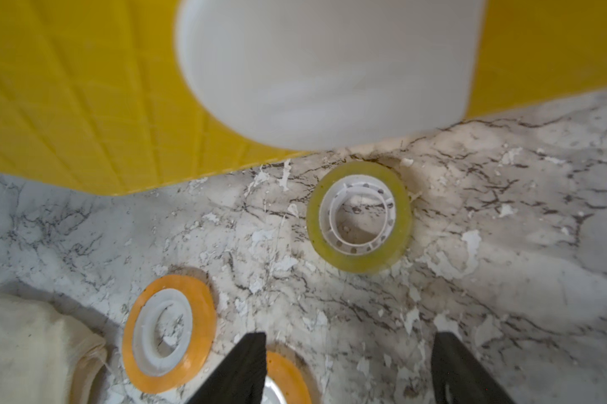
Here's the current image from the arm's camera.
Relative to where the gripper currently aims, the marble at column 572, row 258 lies 9.2 centimeters to the right and 1.5 centimeters up.
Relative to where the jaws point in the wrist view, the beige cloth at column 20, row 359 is 7.2 centimeters down.
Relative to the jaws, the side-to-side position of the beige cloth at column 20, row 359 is 19.3 centimeters to the left.
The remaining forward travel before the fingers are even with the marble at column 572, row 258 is 2.8 centimeters.
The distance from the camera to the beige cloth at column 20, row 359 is 16.9 centimeters.
